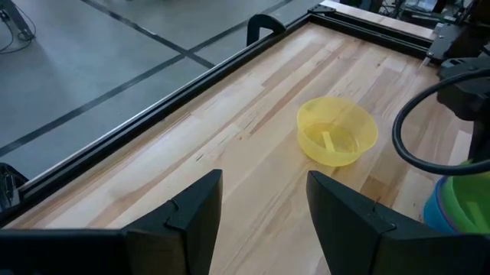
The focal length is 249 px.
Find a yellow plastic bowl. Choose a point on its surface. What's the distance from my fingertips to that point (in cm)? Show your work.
Where the fingertips would meet: at (269, 183), depth: about 11.0 cm
Yellow plastic bowl: at (336, 131), depth: about 41.1 cm
Ahead = object depth - fingertip depth = 41.1 - 11.0 = 30.1 cm
Right of the fingertips: about 13.9 cm
Down from the fingertips: about -3.2 cm
Distance = sqrt(ahead^2 + right^2 + down^2) = sqrt(30.1^2 + 13.9^2 + (-3.2)^2) = 33.3 cm
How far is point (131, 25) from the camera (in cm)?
250.2
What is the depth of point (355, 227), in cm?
6.7
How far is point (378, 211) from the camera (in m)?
0.068
